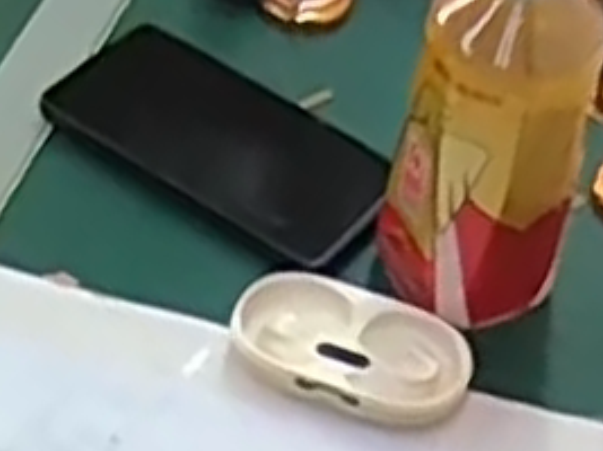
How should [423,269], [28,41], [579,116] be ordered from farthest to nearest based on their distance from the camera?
1. [28,41]
2. [423,269]
3. [579,116]

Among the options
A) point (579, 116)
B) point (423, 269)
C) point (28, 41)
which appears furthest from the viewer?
point (28, 41)

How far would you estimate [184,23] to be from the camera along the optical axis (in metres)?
0.770

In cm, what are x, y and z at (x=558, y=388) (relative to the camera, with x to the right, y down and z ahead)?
(10.5, 6.6, 64.7)

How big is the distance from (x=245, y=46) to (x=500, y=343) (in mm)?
219

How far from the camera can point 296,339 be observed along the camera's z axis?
630mm

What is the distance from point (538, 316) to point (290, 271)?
10.7cm

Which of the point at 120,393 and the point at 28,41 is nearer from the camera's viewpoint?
the point at 120,393

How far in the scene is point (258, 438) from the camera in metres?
0.614

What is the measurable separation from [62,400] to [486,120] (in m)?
0.202

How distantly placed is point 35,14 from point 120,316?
185 mm

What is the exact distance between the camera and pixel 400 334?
63.9cm

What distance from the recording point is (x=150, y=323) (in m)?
0.649

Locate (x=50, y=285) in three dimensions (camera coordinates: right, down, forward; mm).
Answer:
(-106, 25, 657)

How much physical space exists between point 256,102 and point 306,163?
4.4 centimetres

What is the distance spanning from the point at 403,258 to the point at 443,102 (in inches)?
3.65

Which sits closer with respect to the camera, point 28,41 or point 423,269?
point 423,269

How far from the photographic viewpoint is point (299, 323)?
63.5 cm

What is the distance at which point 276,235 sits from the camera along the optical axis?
2.215 feet

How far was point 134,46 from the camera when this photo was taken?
29.75 inches

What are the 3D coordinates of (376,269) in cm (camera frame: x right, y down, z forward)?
(3.2, 1.9, 67.8)

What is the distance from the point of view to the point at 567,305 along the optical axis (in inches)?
26.36
